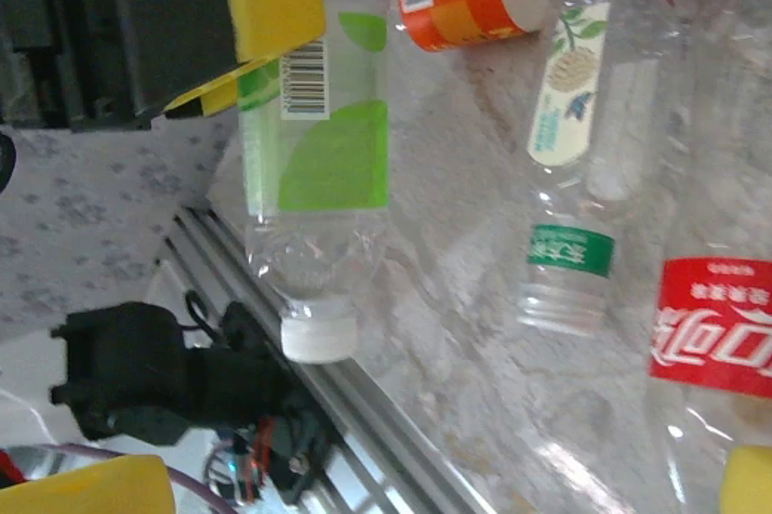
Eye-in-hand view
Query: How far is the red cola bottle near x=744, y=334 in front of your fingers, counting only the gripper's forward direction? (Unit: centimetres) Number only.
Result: 9.2
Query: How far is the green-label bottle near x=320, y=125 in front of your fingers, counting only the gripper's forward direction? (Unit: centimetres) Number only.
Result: 14.3
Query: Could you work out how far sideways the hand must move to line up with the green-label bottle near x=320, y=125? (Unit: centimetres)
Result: 4.4 left
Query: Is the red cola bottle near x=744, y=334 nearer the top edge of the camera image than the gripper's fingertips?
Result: yes
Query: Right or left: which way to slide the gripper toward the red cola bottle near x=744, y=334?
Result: right
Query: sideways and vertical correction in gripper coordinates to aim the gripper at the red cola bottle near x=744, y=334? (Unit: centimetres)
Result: 10.0 right / 3.2 down
